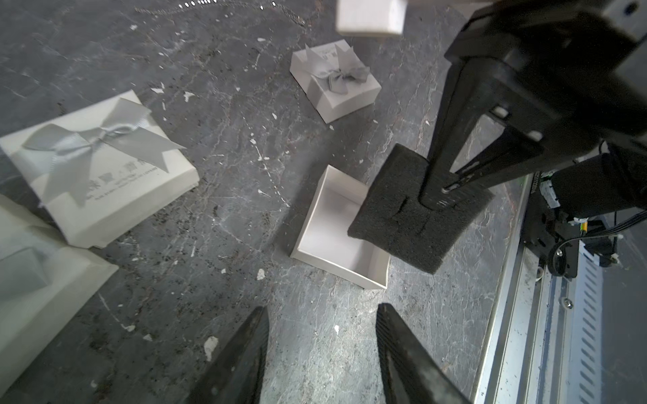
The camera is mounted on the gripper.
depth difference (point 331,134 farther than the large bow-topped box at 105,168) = 11cm
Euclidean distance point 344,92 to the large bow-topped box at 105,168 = 20cm
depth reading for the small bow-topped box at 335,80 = 24cm
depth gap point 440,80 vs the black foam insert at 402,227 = 19cm
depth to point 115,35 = 22cm
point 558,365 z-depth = 22cm
